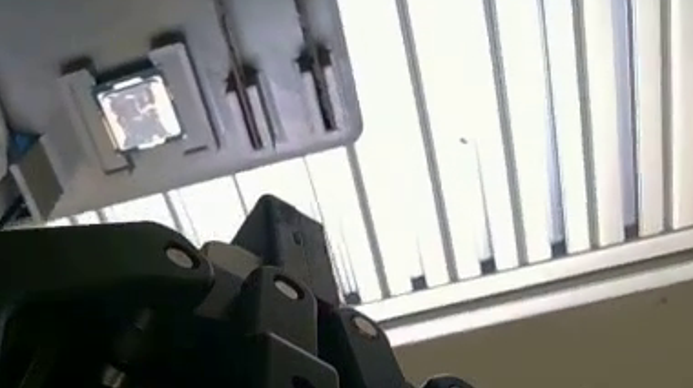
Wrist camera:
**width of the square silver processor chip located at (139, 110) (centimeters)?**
3.4 centimeters

